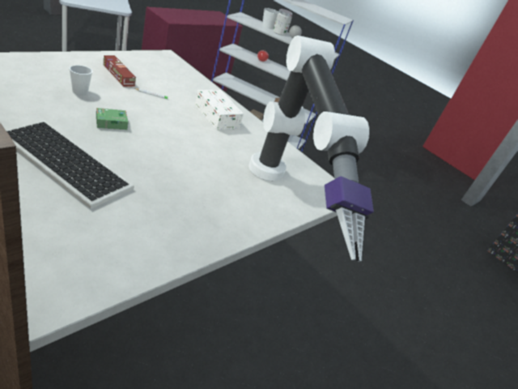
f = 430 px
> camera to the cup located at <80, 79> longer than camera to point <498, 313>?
nope
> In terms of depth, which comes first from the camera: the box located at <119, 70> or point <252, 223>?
point <252, 223>
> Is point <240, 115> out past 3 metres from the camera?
nope
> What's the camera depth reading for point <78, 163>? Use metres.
~1.08 metres
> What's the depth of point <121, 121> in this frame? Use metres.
~1.26 metres
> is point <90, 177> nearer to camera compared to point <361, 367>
yep
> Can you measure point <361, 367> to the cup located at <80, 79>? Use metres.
~1.46 metres
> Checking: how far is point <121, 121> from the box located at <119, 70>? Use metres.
~0.33 metres
